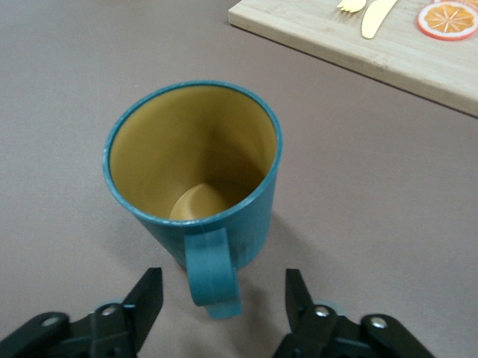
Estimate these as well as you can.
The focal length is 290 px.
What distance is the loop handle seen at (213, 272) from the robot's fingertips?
~5.8 centimetres
